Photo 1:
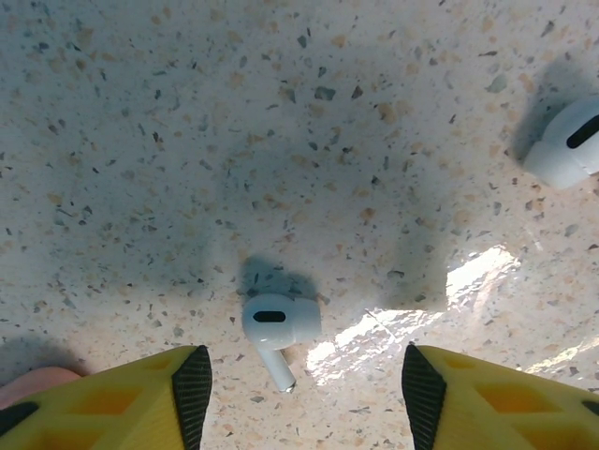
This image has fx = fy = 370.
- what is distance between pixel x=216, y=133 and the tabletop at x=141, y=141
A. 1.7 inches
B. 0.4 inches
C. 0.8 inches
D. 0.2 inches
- C
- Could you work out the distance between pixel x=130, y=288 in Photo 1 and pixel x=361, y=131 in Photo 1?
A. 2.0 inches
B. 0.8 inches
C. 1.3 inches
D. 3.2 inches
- D
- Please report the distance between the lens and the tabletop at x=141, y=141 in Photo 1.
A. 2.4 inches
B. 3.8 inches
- B
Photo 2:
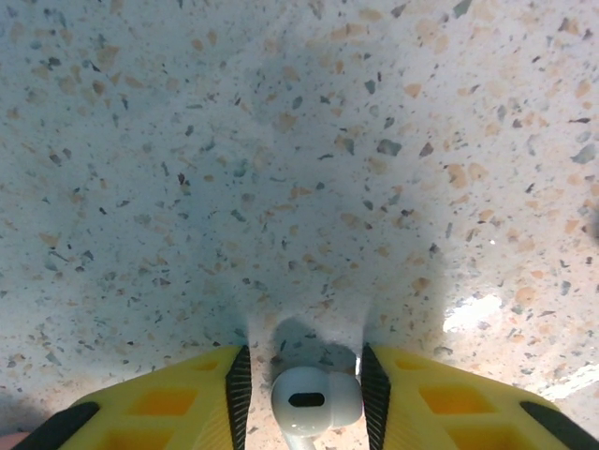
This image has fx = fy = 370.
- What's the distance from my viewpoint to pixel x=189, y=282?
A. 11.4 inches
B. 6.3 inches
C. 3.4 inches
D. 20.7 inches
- C
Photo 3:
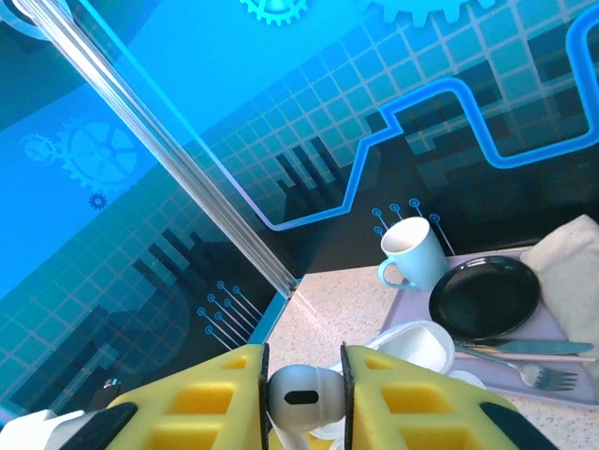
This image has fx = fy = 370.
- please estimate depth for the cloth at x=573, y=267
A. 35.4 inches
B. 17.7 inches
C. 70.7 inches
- B
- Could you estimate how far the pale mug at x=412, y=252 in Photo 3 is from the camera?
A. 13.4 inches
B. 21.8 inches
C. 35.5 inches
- B
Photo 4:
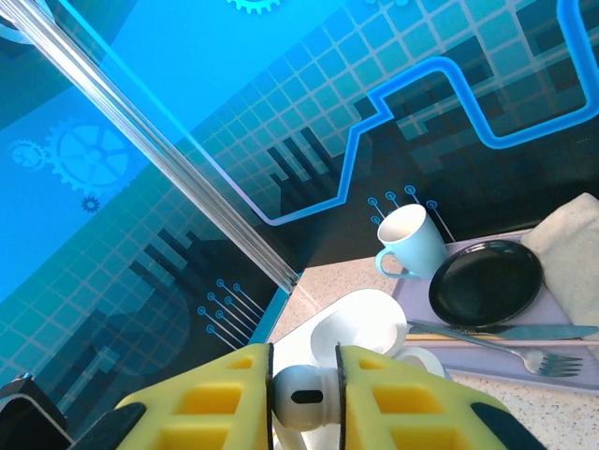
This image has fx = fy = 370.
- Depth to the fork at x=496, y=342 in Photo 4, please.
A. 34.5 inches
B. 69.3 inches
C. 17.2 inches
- C
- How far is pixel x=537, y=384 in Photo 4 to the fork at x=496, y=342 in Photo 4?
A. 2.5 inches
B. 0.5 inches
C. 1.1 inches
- A
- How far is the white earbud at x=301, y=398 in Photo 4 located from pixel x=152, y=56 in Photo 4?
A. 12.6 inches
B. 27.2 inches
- B
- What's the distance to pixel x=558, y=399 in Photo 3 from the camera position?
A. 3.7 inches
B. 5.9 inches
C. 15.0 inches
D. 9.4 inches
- C
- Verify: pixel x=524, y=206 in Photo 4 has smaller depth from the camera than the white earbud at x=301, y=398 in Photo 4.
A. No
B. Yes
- A
